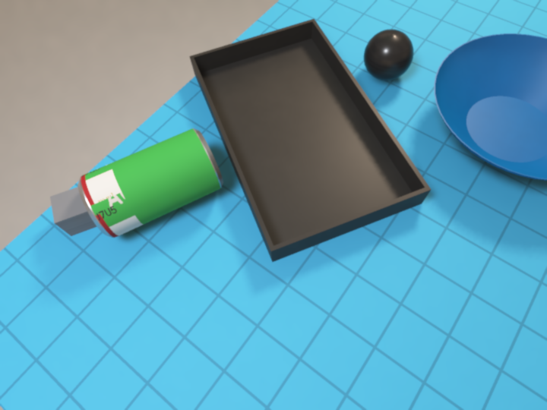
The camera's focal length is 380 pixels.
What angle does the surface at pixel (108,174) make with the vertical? 80 degrees
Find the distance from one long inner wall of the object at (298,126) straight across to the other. 15.6 cm
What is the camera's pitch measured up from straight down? 28 degrees
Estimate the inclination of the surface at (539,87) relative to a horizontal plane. 38 degrees
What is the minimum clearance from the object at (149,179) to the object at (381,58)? 21.4 cm
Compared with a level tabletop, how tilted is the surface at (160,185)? 45 degrees
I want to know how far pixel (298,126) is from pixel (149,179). 18.2 cm
